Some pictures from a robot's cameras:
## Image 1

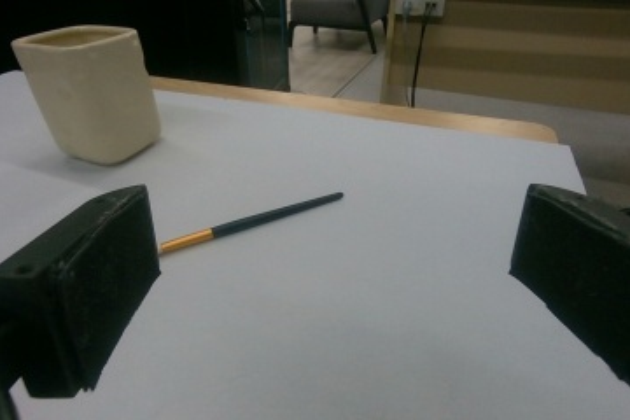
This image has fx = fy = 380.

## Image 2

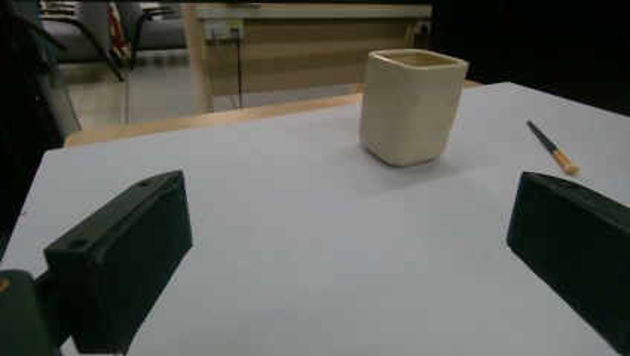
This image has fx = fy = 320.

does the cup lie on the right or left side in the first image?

left

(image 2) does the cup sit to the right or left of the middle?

right

